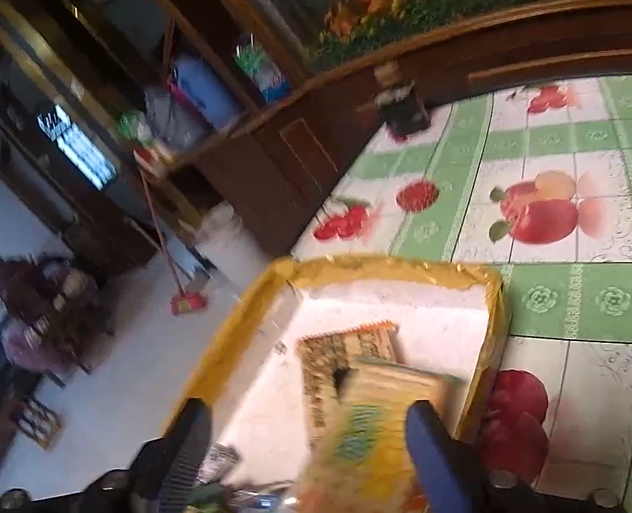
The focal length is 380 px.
[request] Checking: how far is point <349, 119> from my camera right now in meters? Use a full sentence.
[reply] The depth of point <349, 119> is 1.29 m.
[request] Tell me the distance between the camera and point <482, 376>. I need it in meters. Use a full sentence.
[reply] Seen from the camera, point <482, 376> lies at a depth of 0.15 m.
[request] For this image, determine the depth of point <45, 87>. I need it in meters. Use a full sentence.
[reply] From the lens, point <45, 87> is about 1.62 m away.
[request] Depth to point <354, 236>, please. I need it in meters. Use a full sentence.
[reply] Point <354, 236> is at a depth of 0.36 m.
